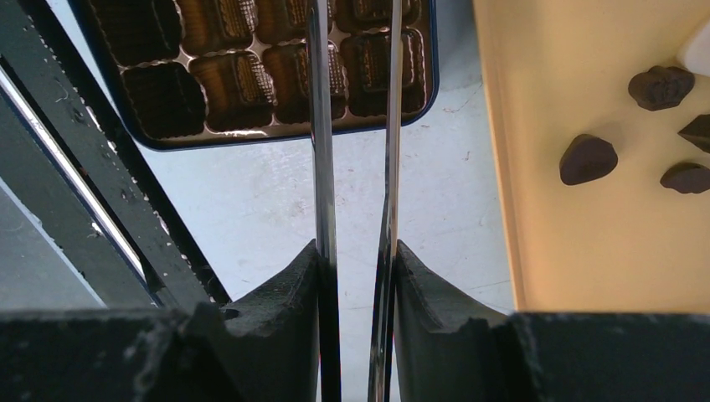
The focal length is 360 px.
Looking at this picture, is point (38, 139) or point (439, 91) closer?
point (439, 91)

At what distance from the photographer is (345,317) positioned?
0.345 metres

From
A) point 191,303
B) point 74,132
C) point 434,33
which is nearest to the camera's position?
point 434,33

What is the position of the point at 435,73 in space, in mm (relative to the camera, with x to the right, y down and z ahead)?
(39, -64, 180)

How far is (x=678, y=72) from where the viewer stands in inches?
8.00

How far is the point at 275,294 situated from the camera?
0.089 meters

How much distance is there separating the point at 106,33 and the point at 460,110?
214 millimetres

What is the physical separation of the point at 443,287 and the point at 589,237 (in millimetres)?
235

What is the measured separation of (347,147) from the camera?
0.263 meters

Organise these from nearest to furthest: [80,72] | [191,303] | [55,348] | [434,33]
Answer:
[55,348] → [434,33] → [80,72] → [191,303]

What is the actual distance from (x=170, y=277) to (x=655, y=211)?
409 millimetres

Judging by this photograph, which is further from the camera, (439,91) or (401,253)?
(439,91)

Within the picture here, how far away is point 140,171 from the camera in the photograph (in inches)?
11.70

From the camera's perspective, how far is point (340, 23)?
20.8 centimetres

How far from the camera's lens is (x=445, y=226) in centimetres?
28.5

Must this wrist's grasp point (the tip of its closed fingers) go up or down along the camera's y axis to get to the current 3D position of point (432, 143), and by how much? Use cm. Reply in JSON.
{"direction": "up", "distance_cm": 5.9}

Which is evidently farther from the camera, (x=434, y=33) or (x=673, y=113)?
(x=673, y=113)

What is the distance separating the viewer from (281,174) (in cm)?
28.1

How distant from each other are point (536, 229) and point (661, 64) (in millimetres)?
127

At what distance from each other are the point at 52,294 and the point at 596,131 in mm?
518

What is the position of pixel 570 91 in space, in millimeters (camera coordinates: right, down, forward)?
(133, -69, 224)

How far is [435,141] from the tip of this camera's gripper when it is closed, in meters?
0.132

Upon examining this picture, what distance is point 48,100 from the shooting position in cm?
27.3

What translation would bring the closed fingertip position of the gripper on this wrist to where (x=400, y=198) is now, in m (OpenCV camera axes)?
(0.033, -0.020, 0.128)

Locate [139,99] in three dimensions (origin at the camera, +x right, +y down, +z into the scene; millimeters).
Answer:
(-133, -62, 217)

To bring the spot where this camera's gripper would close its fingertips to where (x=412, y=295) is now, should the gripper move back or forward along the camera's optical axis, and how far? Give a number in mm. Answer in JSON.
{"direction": "back", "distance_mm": 61}

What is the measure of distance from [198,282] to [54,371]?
344 millimetres
